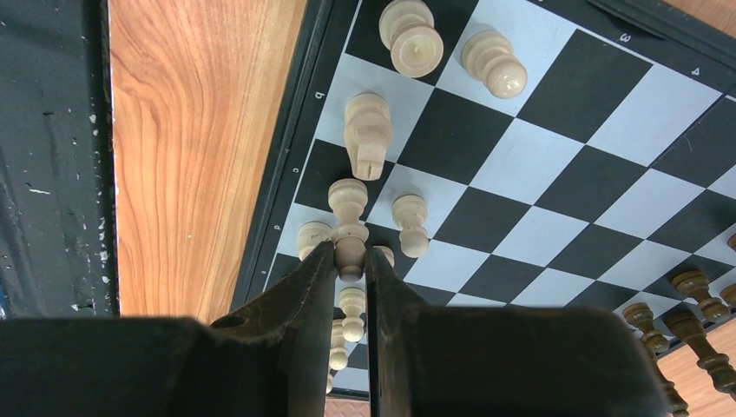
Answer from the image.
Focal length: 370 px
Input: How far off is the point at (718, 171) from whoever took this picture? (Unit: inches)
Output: 6.5 in.
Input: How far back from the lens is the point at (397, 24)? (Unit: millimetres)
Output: 111 mm.
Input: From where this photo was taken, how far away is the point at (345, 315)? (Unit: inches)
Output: 9.0 in.
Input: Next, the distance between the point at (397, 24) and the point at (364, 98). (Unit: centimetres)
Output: 2.9 cm.
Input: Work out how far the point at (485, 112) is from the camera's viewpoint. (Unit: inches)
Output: 5.6 in.
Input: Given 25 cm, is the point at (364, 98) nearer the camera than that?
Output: Yes.
